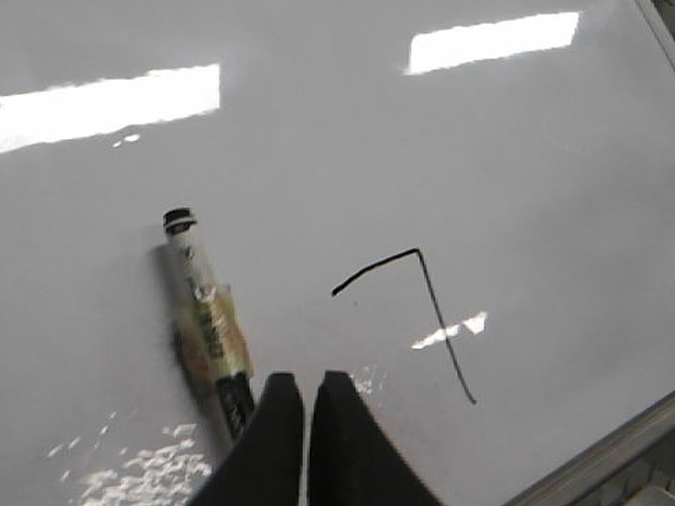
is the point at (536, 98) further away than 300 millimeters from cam yes
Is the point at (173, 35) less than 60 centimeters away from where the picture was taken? yes
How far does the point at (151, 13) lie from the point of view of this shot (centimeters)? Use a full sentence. The camera is separated from the point at (151, 13) by 34.4 centimeters.
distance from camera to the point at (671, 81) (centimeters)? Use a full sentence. The range from the camera to the point at (671, 81) is 56.7 centimeters.
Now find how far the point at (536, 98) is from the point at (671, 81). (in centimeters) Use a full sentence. The vector from the point at (671, 81) to the point at (536, 98) has a length of 16.4 centimeters.
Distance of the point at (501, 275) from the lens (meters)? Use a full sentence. The z-distance from the camera to the point at (501, 275) is 0.411 meters.
